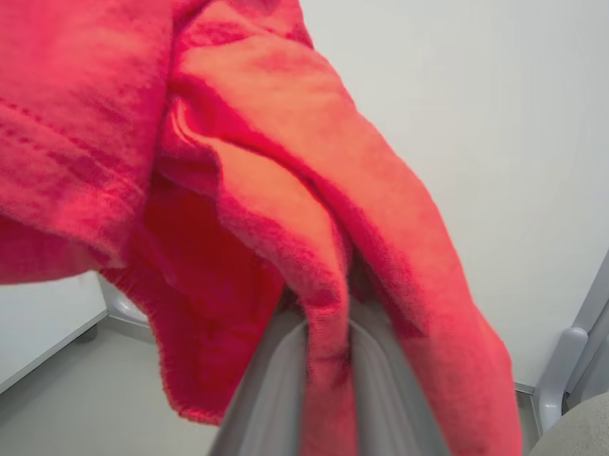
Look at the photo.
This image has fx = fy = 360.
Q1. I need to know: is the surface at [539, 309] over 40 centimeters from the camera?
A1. Yes

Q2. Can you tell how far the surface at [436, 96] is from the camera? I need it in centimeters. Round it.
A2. 56 centimeters from the camera.

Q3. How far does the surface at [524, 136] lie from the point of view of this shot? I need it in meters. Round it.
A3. Depth: 0.54 meters.

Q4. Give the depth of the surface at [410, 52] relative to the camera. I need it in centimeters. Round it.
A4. The surface at [410, 52] sits about 55 centimeters away.

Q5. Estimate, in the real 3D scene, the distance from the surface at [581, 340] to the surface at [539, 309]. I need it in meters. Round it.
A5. Somewhere around 0.09 meters.

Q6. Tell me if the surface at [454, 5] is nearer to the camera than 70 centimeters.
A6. Yes

